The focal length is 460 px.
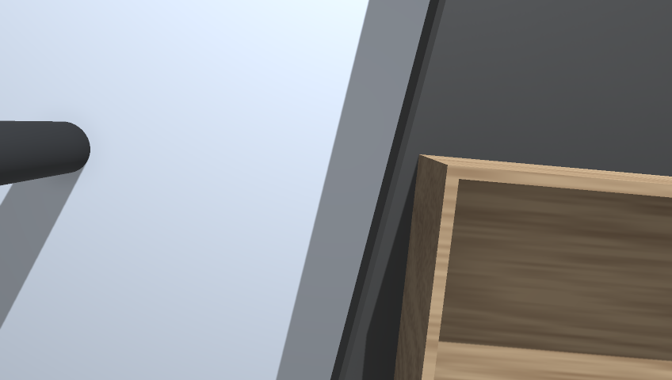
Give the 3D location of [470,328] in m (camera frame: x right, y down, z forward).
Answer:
(0.051, 0.053, 0.176)

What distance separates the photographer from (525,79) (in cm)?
16.6

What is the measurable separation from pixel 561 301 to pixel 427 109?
88 mm

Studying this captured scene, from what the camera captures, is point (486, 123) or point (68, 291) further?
point (68, 291)

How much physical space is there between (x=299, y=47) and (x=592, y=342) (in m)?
0.696

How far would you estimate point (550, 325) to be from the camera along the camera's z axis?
17.6 centimetres

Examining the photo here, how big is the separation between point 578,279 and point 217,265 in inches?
29.10

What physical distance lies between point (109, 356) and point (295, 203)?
453mm

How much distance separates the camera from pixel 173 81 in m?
0.794

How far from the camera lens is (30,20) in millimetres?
780

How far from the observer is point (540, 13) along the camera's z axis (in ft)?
0.535

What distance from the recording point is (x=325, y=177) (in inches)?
32.11

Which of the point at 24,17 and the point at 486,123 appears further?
the point at 24,17

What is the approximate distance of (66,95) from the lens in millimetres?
797

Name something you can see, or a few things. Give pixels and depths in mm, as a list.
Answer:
- tray [536, 274]: 173 mm

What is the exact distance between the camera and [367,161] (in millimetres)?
811

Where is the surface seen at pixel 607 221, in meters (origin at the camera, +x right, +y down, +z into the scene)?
(0.099, 0.011, 0.170)

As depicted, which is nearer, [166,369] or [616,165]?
[616,165]
